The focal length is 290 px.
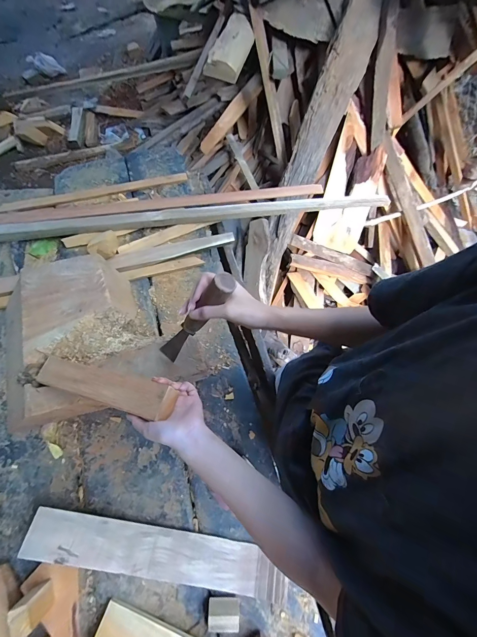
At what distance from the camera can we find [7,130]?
1.73m

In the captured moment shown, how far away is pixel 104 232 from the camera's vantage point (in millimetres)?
829

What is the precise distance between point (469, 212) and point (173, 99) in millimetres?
1703

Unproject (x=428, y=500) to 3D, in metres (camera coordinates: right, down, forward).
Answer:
(0.121, 0.116, 0.185)

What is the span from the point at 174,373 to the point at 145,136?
5.502ft

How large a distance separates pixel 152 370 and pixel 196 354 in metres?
0.09

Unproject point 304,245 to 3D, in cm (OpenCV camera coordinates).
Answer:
(29.8, -32.8, 130.3)

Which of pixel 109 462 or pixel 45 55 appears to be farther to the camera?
pixel 45 55

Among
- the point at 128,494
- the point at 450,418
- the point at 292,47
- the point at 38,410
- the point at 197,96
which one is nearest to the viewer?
the point at 450,418

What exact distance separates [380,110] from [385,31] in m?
0.23

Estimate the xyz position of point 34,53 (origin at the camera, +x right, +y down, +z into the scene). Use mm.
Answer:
(-1302, -1691, 1848)

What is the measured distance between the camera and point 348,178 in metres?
1.20

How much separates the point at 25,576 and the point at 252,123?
1.89m

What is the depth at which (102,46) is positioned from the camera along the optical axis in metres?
1.96

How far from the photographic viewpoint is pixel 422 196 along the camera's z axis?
52.15 inches

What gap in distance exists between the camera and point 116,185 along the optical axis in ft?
2.94

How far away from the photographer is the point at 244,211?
861mm

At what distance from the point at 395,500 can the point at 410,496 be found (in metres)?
0.01

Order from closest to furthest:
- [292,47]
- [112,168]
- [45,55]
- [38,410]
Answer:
[38,410] → [112,168] → [292,47] → [45,55]

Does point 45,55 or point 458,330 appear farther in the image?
point 45,55

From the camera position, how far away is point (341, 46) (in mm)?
1020

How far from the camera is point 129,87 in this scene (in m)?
1.76

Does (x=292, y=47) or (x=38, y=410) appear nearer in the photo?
(x=38, y=410)
